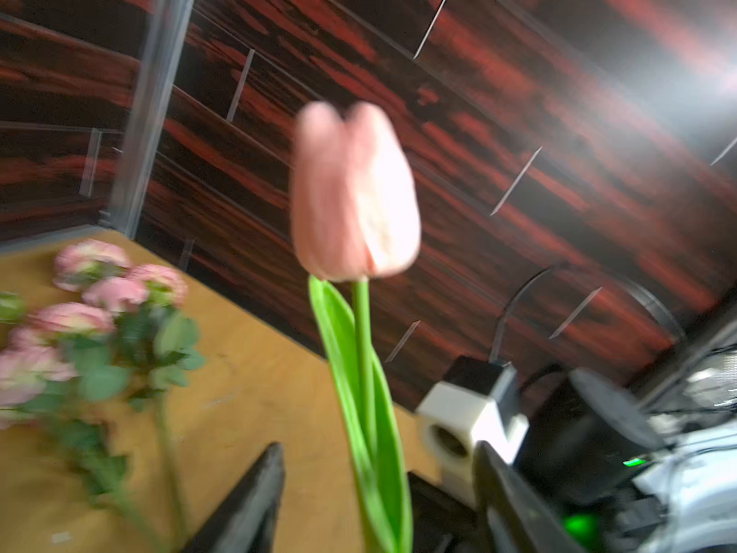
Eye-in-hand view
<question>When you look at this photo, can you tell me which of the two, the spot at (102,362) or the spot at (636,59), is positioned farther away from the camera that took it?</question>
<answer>The spot at (636,59).</answer>
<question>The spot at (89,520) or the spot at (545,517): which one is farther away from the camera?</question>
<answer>The spot at (89,520).</answer>
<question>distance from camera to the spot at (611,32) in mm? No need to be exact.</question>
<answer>408 millimetres.</answer>
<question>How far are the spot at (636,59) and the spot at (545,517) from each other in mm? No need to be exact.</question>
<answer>575 millimetres.</answer>
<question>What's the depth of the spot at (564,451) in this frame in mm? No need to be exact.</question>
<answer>195 millimetres.</answer>
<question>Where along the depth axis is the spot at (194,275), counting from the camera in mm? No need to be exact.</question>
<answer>622 millimetres.</answer>
